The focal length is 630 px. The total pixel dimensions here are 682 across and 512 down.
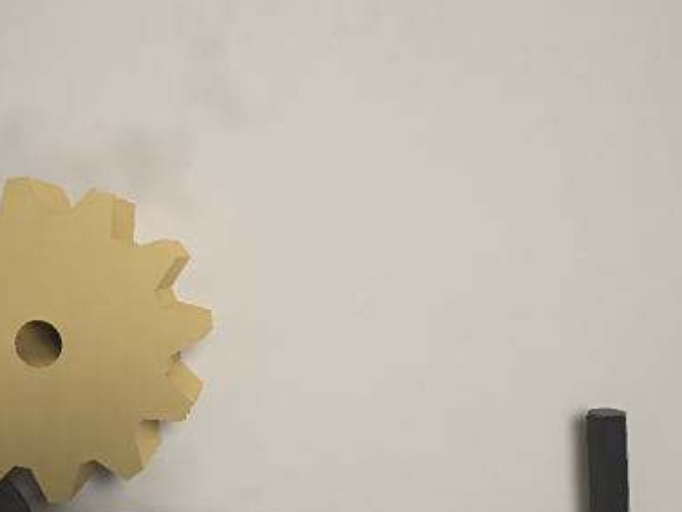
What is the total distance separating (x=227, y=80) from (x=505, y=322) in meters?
0.067

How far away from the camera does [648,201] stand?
12.2 centimetres

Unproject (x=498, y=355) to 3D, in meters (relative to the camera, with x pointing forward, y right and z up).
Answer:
(0.120, 0.028, -0.019)

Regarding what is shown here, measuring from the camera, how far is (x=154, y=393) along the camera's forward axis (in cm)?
9.8

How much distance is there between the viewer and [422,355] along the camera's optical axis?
11.8 cm

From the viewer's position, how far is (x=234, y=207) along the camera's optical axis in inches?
4.54

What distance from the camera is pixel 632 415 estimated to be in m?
0.122

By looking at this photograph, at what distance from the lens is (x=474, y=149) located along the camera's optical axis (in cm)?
11.9

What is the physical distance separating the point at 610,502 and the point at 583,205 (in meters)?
0.053

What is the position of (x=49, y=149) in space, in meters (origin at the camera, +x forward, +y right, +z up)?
(0.112, -0.053, 0.020)

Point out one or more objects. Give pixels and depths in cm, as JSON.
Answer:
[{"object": "gear", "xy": [11, 355], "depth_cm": 9.6}]

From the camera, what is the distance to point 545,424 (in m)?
0.120

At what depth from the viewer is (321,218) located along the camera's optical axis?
4.60 inches
